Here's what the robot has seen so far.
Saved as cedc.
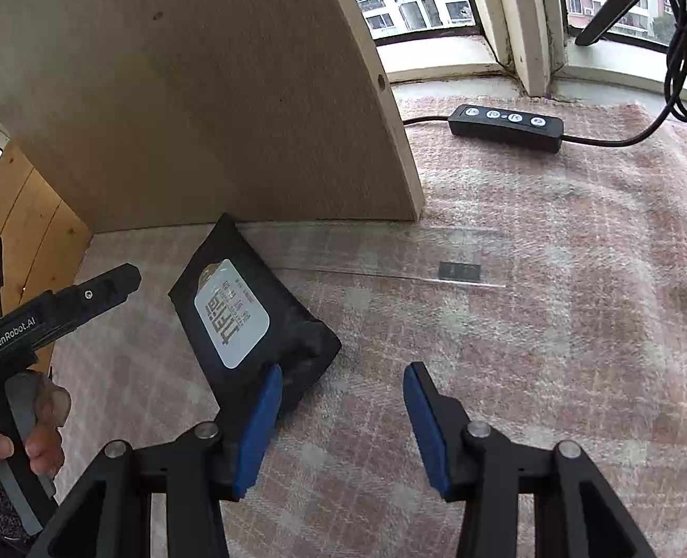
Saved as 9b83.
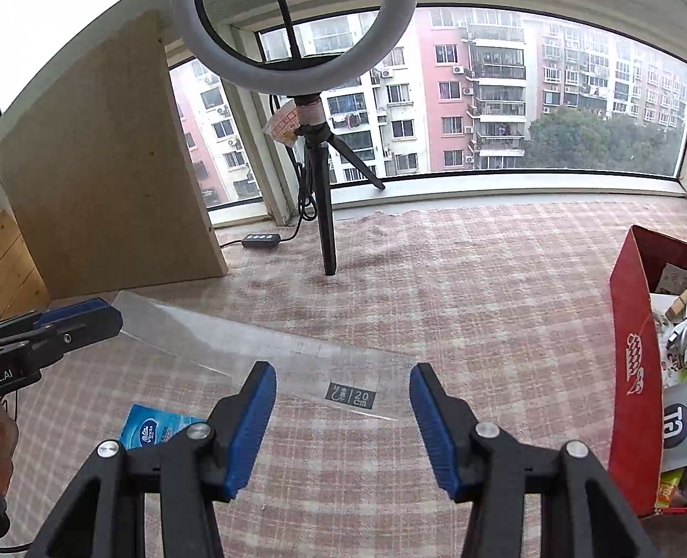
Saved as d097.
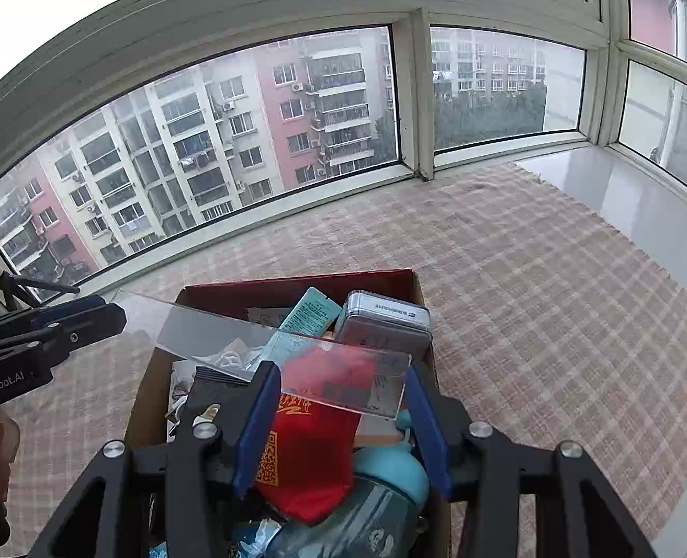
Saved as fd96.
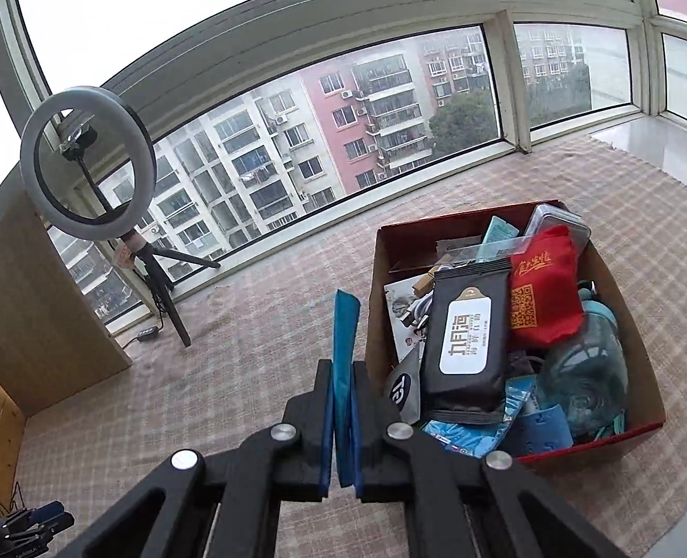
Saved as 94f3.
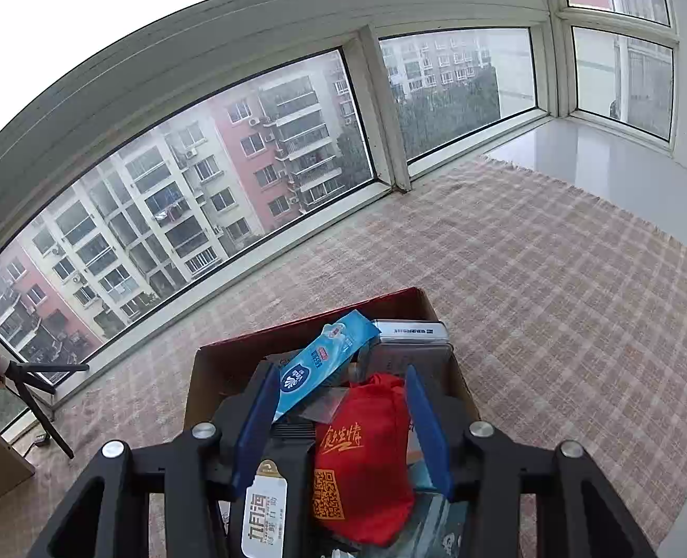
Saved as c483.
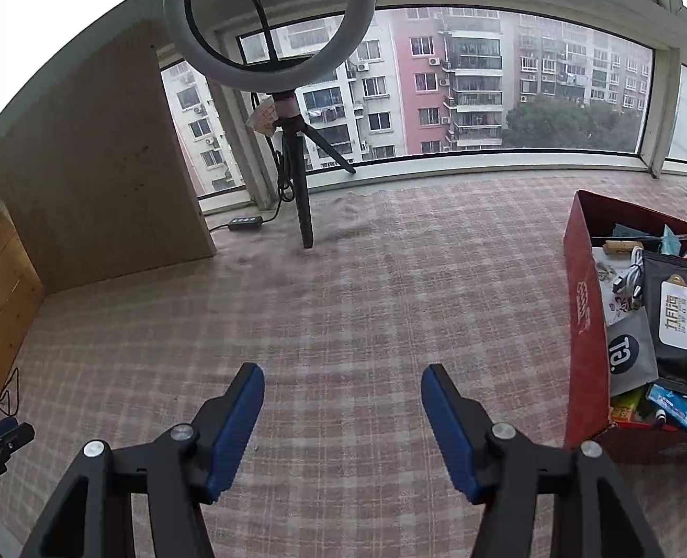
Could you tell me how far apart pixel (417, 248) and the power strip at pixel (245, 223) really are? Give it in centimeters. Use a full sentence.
Between pixel (417, 248) and the power strip at pixel (245, 223), the distance is 28.7 centimetres.
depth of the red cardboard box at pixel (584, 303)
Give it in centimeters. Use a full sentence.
The distance from the camera to the red cardboard box at pixel (584, 303) comes out to 25.4 centimetres.
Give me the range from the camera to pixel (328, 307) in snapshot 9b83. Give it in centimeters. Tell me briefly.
Pixel (328, 307) in snapshot 9b83 is at a depth of 37.3 centimetres.
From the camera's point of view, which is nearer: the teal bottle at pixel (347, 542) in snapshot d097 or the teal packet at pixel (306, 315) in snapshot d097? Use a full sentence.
Comparing the teal bottle at pixel (347, 542) in snapshot d097 and the teal packet at pixel (306, 315) in snapshot d097, the smaller distance from the camera belongs to the teal bottle.
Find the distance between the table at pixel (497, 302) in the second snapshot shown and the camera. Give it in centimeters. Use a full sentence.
The table at pixel (497, 302) in the second snapshot shown has a depth from the camera of 33.1 centimetres.
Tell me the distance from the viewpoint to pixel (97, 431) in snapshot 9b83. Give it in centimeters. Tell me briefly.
The camera depth at pixel (97, 431) in snapshot 9b83 is 29.1 centimetres.
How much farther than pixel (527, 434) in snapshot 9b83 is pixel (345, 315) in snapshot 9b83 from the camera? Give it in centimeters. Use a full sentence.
The distance from the camera to pixel (345, 315) in snapshot 9b83 exceeds that to pixel (527, 434) in snapshot 9b83 by 13.8 centimetres.
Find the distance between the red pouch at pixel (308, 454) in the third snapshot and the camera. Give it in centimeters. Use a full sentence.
In camera coordinates, the red pouch at pixel (308, 454) in the third snapshot has a depth of 15.9 centimetres.
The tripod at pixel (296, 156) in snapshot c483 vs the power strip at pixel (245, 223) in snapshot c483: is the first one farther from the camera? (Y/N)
N
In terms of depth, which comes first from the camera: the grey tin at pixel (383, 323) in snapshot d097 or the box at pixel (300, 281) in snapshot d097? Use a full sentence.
In the depth comparison of the grey tin at pixel (383, 323) in snapshot d097 and the box at pixel (300, 281) in snapshot d097, the closer one is the grey tin.
